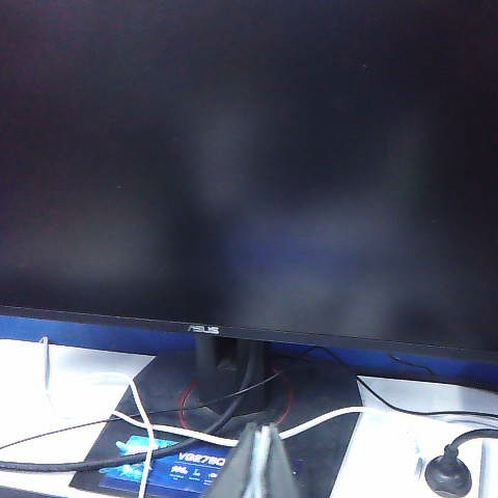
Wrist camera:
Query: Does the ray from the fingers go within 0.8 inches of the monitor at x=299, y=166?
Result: no
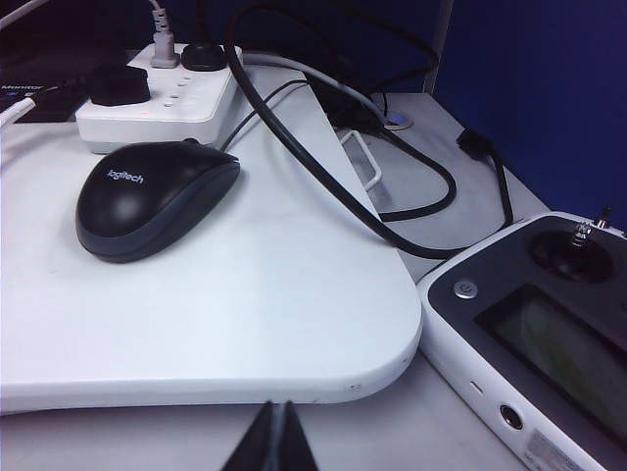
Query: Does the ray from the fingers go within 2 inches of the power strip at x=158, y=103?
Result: no
